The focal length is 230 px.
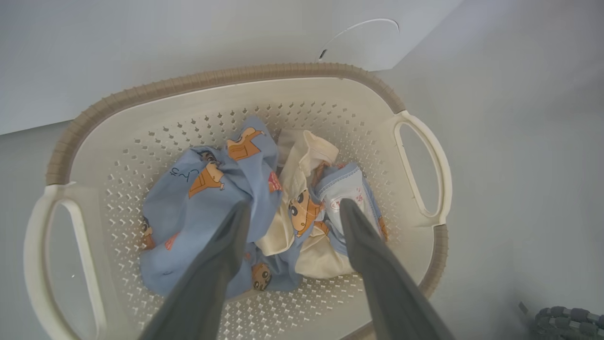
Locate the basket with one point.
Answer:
[419, 141]

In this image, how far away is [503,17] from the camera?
447 millimetres

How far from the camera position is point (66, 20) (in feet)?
0.391

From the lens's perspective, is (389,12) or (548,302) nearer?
(389,12)

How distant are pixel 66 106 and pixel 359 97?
0.254m

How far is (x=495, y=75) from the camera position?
0.400 m

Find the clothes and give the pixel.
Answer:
(213, 189)

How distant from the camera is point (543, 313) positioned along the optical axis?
304mm

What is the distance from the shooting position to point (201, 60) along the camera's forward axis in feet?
0.608

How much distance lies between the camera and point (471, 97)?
37.7 centimetres

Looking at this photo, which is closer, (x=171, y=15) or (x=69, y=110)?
(x=171, y=15)

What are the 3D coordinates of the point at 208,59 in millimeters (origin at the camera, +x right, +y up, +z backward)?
(-75, 86, -186)

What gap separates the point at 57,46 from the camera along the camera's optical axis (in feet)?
0.435

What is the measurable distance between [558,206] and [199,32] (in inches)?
21.73

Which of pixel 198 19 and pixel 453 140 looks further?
pixel 453 140

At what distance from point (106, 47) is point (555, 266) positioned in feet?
1.940

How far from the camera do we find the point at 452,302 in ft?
0.950

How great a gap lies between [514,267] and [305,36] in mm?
412

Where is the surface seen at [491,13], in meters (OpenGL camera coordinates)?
(0.384, 0.306, -0.442)
